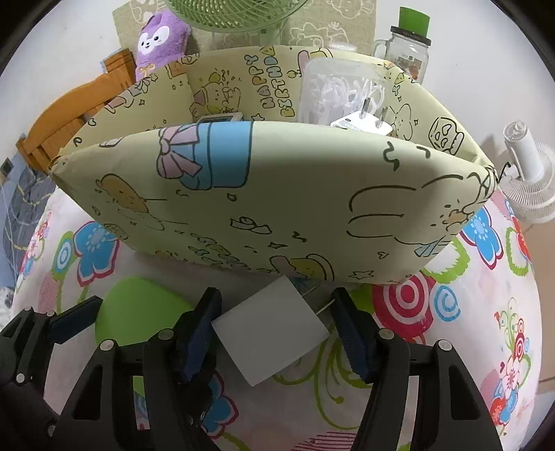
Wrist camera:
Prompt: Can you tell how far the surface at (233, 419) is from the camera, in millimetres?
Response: 87 mm.

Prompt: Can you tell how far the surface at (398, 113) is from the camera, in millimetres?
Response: 104 mm.

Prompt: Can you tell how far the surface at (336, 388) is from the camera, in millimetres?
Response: 95 mm.

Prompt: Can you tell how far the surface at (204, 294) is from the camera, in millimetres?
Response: 107 mm.

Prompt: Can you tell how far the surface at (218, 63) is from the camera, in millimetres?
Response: 135 mm.

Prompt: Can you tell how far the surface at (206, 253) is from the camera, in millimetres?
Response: 109 mm.

